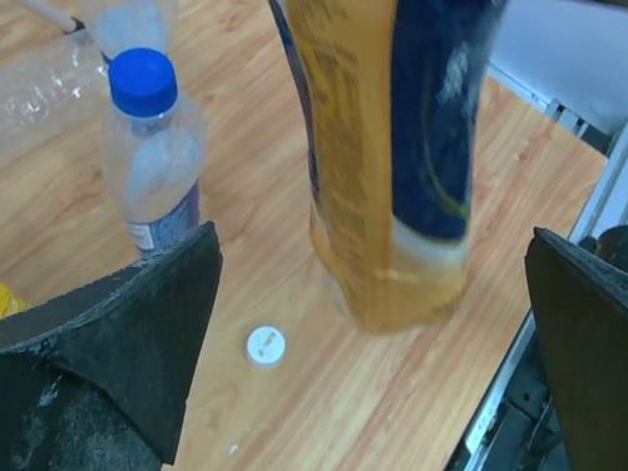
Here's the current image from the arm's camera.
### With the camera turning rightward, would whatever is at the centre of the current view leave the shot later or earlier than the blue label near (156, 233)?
later

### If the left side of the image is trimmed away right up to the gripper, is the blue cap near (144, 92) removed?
yes

